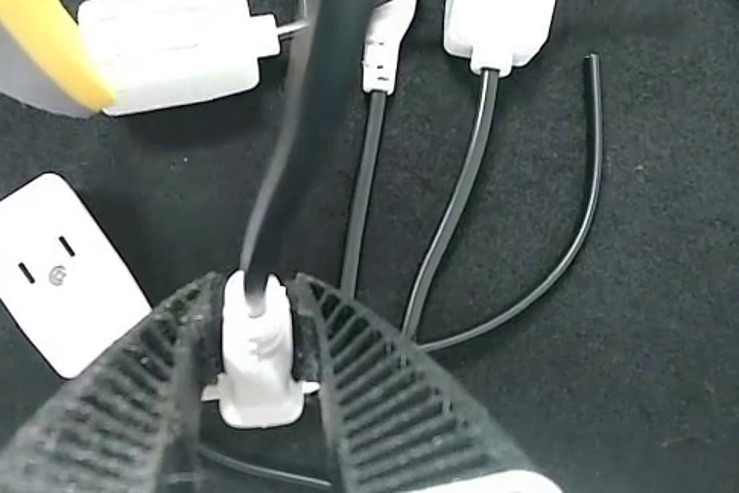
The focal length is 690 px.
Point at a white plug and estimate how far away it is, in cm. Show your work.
Pixel: (257, 372)
Edges: (252, 428), (281, 286)
Size in the image = √((281 − 252)² + (428 − 286)²) = 145 px
True size ≈ 2.8 cm
Distance = focal length × true size / size in the image = 690 × 2.8 / 145 = 13.3 cm
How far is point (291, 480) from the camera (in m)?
0.185
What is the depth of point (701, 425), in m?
0.192
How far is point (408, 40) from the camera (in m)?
0.215
